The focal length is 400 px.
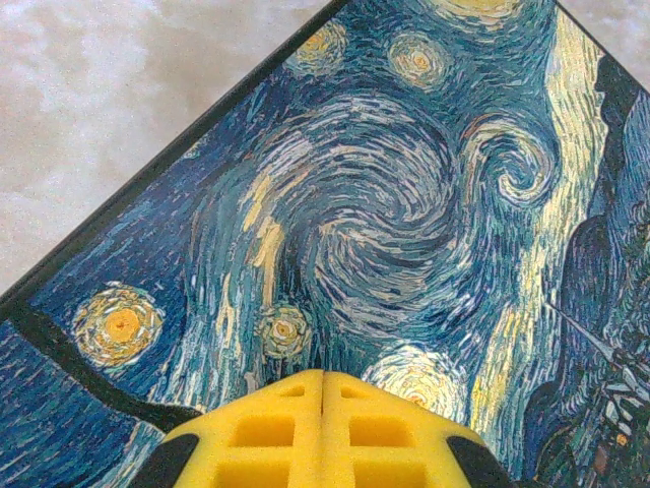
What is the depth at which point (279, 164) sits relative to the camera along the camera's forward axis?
0.106m

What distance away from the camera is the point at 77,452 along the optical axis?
0.080 meters

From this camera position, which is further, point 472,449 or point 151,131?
point 151,131

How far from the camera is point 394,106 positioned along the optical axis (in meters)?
0.120

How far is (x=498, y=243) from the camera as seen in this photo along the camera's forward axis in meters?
0.120

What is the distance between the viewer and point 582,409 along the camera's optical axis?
114 millimetres

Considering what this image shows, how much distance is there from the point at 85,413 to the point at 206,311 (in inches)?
1.23

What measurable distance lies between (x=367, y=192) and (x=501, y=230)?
4.5 cm

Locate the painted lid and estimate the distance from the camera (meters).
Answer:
(386, 203), 0.112 meters

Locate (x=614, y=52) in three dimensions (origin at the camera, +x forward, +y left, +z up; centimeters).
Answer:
(29.2, -21.9, 14.4)

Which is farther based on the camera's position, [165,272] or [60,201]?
[60,201]

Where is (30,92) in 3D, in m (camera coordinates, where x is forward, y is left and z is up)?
(0.168, 0.122, 0.066)

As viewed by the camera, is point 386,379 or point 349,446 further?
point 386,379

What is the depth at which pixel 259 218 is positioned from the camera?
10.1 centimetres

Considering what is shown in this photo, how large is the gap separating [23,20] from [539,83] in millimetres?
212

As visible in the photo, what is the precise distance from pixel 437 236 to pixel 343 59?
6.0 cm

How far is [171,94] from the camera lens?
18.6 centimetres

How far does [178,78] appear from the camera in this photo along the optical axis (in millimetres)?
188
